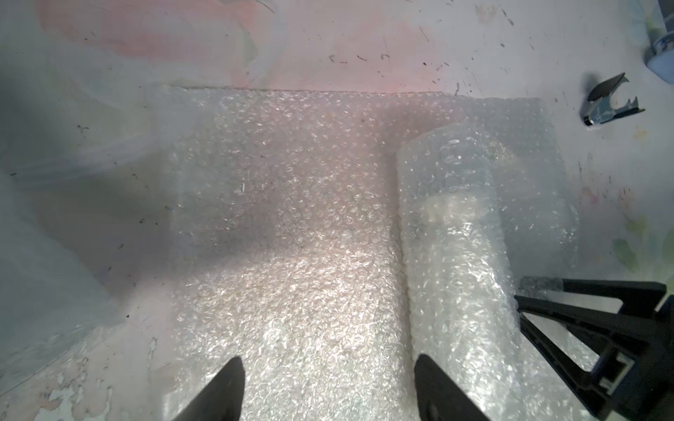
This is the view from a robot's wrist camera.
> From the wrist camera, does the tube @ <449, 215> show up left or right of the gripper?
right
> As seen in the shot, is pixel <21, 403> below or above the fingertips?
below
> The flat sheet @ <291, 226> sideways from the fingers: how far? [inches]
left: 1.3 inches
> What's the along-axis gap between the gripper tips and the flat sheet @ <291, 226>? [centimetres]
~11.7 centimetres
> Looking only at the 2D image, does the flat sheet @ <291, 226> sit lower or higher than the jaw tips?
higher
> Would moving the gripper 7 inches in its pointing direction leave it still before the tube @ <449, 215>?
no
